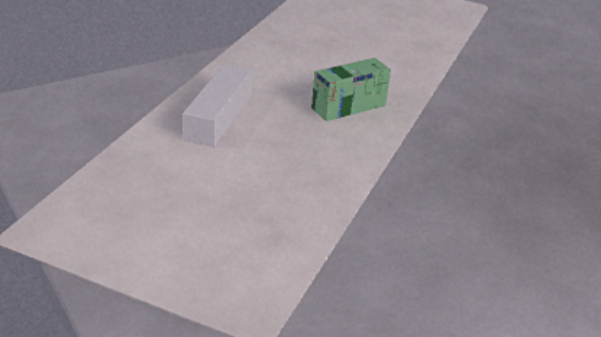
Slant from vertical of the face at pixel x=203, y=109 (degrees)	89°
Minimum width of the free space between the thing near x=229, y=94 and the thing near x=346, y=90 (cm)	6.5cm
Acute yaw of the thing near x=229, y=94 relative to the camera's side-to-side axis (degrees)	73°
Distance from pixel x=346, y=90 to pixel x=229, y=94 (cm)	11.5cm
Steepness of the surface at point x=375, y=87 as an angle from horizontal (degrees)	90°
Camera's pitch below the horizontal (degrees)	35°
